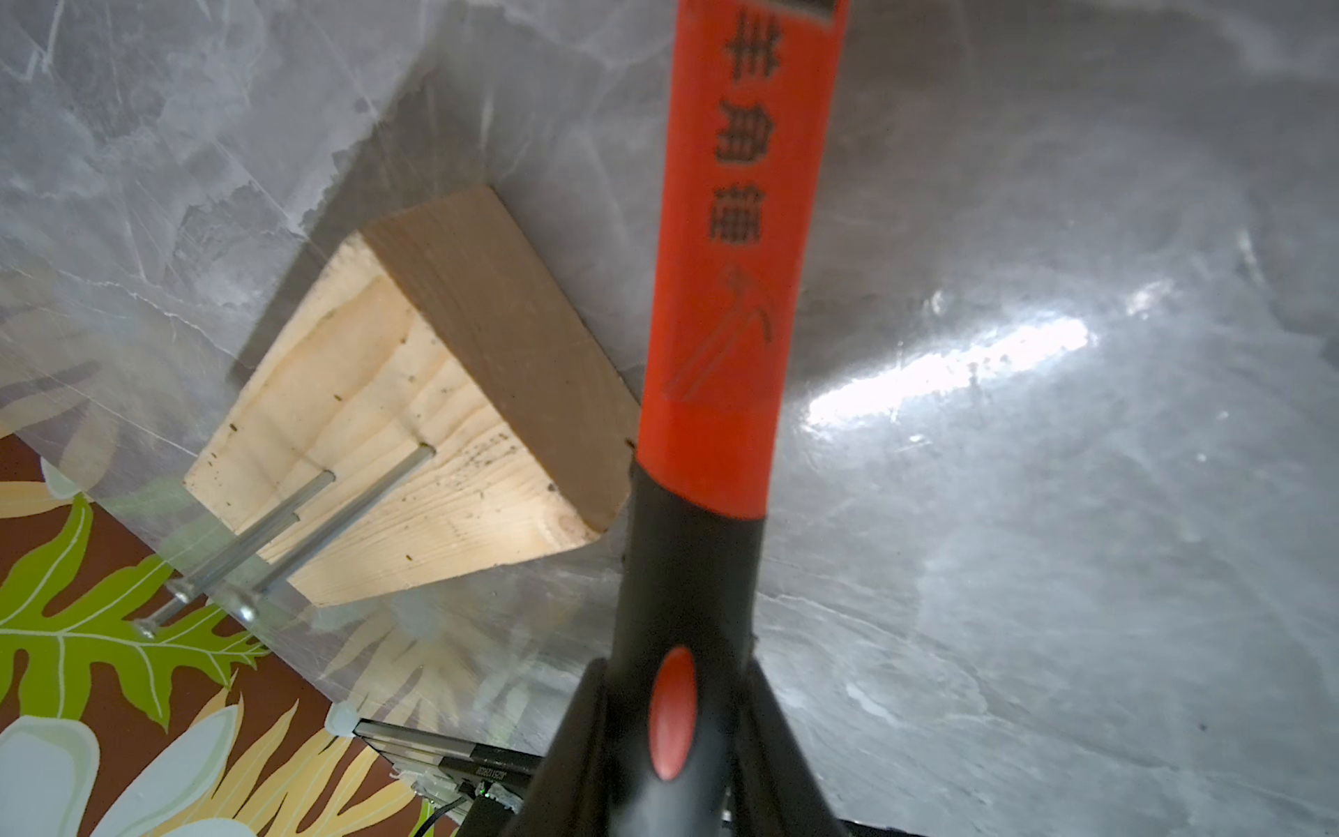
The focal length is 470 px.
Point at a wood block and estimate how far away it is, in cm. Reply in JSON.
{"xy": [434, 344], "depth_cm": 9.5}
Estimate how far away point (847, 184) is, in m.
0.089
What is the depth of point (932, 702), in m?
0.162
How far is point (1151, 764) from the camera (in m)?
0.141
